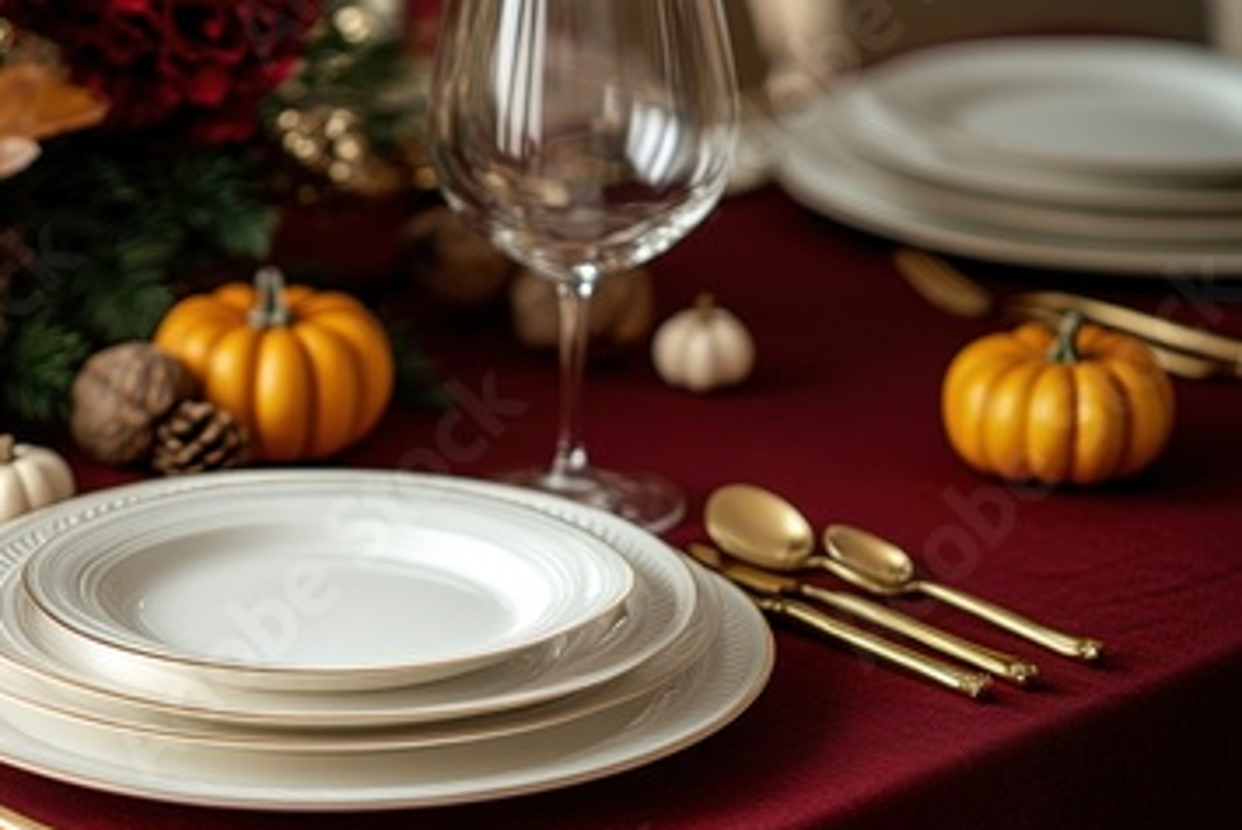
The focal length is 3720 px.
[request] Which has the larger depth value, the large white charger plate at x=313, y=768 or the orange pumpkin at x=285, y=362?
[reply] the orange pumpkin
[request] Given pixel x=1159, y=106 and the gold spoon at x=795, y=551, return the one closer to the camera.
[reply] the gold spoon at x=795, y=551
[request] which is nearer, pixel x=834, y=302 or pixel x=711, y=117
[reply] pixel x=711, y=117
[request] More than 0.6 m between the camera and the gold knife at x=872, y=618?
[reply] yep
[request] Find out if pixel x=327, y=726 is farther than 2 m from the camera
[reply] nope
[request] Next, the distance between the orange pumpkin at x=285, y=362 and the large white charger plate at x=313, y=768. Round it.
[reply] 0.3 m
